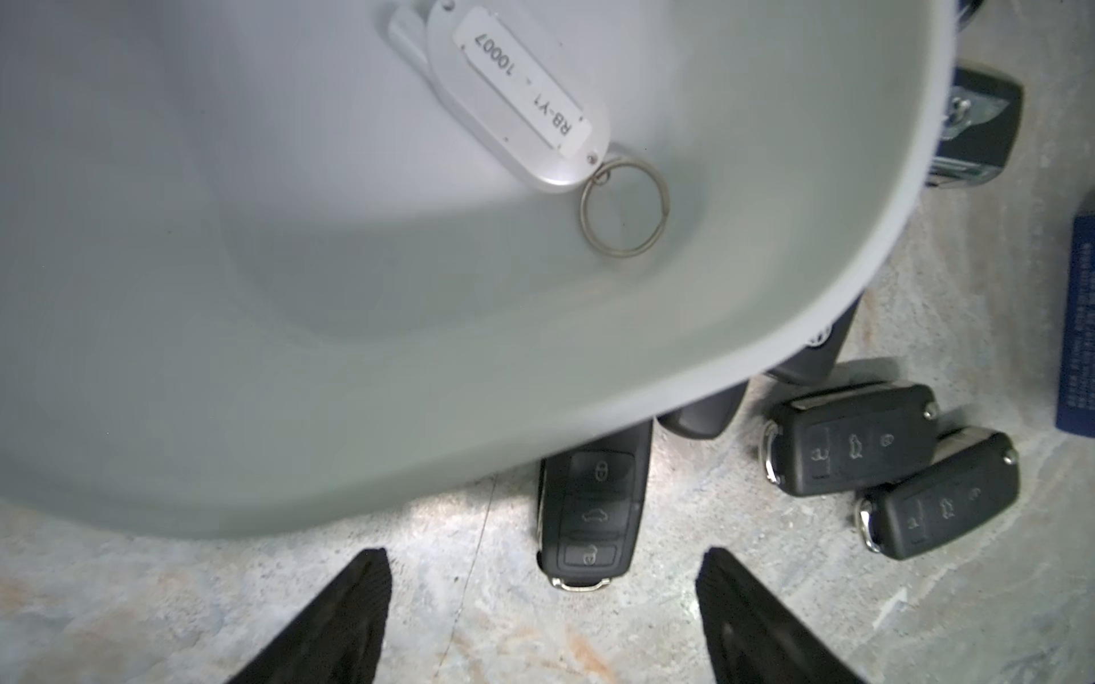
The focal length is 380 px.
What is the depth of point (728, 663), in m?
0.081
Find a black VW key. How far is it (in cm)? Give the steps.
Position in the image: (595, 478)
Endpoints: (540, 498), (642, 509)
Size in pixels = sqrt((642 - 540)**2 + (509 - 498)**2) = 103 px
Physical size ~ 3.3 cm
Depth = focal length * physical size / size in pixels = 380 * 3.3 / 103 = 12.2 cm
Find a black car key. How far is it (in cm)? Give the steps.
Position in the image: (853, 438)
Endpoints: (761, 453), (936, 425)
Size in pixels = sqrt((936 - 761)**2 + (453 - 425)**2) = 177 px
Physical size ~ 6.8 cm
Depth = focal length * physical size / size in pixels = 380 * 6.8 / 177 = 14.6 cm
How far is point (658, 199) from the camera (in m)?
0.119
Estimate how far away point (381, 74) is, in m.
0.104
